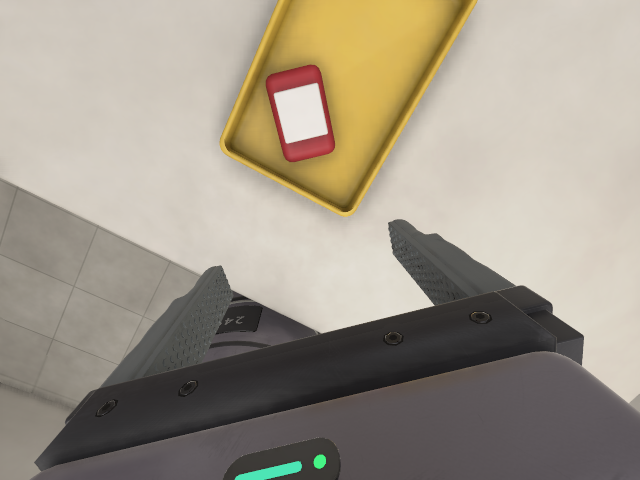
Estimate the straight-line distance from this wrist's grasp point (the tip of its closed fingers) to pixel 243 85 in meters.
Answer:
0.298

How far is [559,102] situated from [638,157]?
0.595ft

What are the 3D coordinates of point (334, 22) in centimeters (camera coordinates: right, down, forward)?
(2.0, -29.7, 38.2)

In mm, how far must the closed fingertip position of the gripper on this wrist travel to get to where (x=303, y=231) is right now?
295

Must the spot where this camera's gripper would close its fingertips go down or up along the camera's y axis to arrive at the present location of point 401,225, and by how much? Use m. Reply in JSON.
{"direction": "up", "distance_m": 0.022}

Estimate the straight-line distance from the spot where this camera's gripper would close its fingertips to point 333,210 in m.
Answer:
0.248

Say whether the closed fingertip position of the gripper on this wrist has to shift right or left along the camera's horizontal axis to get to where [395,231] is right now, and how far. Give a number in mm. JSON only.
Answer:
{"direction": "right", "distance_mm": 52}

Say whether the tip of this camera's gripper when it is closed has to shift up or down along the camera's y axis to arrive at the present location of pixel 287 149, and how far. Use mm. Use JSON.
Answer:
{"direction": "up", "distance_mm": 143}

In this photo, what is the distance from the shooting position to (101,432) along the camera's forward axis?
61mm

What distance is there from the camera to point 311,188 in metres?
0.447

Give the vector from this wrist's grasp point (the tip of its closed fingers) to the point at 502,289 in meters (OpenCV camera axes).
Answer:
(0.065, 0.003, -0.096)

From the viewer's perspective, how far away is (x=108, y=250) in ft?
4.014

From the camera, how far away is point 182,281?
4.216 feet

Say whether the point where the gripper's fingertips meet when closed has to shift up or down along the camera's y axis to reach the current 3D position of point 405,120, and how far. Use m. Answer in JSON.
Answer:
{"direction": "up", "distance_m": 0.180}

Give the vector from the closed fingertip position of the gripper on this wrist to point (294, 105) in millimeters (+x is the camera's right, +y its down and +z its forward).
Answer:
(-27, -195, 192)

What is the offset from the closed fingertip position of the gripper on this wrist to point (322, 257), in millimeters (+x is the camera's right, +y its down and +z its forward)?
(12, 18, 309)

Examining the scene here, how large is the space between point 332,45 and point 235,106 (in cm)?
16.1

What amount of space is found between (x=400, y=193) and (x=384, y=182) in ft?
0.111

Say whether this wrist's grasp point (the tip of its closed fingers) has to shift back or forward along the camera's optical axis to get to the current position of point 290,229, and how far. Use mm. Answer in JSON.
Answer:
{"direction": "forward", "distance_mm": 291}

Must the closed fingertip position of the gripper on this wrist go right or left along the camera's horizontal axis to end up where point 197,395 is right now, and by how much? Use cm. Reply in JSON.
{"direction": "left", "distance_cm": 2.1}
